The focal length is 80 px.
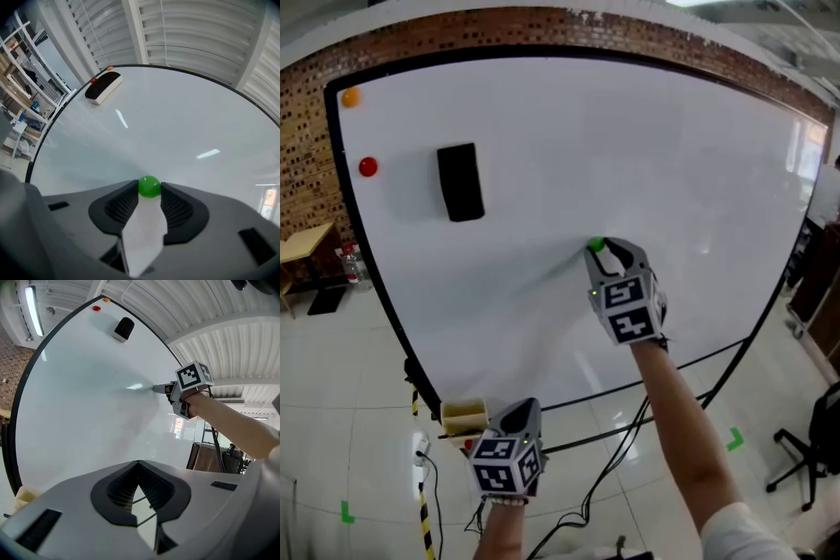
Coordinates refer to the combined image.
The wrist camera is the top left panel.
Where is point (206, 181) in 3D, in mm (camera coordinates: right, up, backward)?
(97, -63, -93)

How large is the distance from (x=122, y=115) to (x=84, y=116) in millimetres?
115

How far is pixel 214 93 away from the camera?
0.149 meters

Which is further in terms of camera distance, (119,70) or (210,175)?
(119,70)

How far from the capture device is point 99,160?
5.56 inches

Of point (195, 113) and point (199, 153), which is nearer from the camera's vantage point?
point (199, 153)

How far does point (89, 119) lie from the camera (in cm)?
19.0

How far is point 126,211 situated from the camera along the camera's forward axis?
77 mm

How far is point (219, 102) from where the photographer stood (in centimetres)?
13.6

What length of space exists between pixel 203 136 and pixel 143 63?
1691 mm

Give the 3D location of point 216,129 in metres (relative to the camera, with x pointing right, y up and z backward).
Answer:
(0.142, 0.020, -0.117)

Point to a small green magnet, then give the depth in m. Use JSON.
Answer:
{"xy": [149, 186], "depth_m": 0.102}

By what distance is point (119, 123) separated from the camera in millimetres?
163

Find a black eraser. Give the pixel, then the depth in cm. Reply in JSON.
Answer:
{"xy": [104, 86], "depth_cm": 19.1}

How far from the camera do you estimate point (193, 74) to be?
0.191 meters

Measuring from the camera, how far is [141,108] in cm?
16.7

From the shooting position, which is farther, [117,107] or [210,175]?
[117,107]

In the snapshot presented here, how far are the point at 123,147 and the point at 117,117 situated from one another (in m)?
0.072

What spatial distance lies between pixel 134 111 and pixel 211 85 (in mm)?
241
